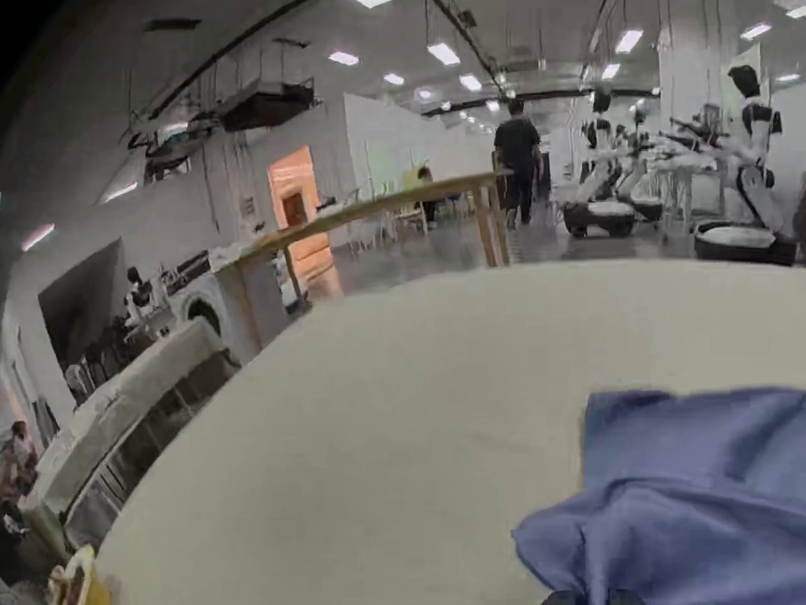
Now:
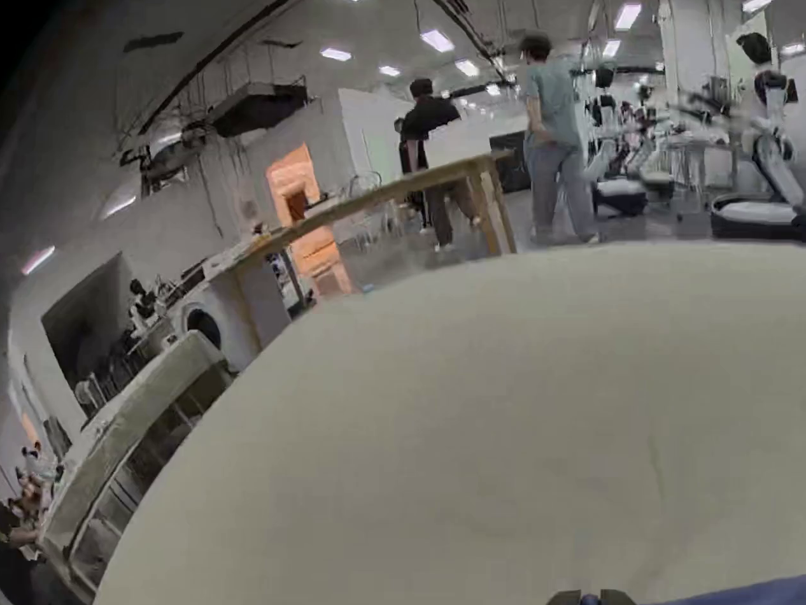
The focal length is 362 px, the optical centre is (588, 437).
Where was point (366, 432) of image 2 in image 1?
[393, 391]
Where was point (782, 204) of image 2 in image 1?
[762, 229]
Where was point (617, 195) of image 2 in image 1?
[607, 216]
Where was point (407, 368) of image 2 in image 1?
[425, 348]
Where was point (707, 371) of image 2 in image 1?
[666, 353]
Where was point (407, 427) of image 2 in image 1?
[430, 386]
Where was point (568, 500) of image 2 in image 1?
[558, 429]
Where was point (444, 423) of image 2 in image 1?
[460, 383]
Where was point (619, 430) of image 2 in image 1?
[596, 388]
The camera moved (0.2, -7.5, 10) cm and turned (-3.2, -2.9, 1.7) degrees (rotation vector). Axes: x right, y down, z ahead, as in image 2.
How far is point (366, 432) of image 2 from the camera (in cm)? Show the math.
Match in image 1: (393, 391)
Lens distortion: too large to triangulate
Depth by eye ≈ 35.7 cm
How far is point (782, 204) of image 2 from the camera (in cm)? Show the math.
Match in image 1: (762, 229)
Lens distortion: too large to triangulate
Depth by eye ≈ 180.3 cm
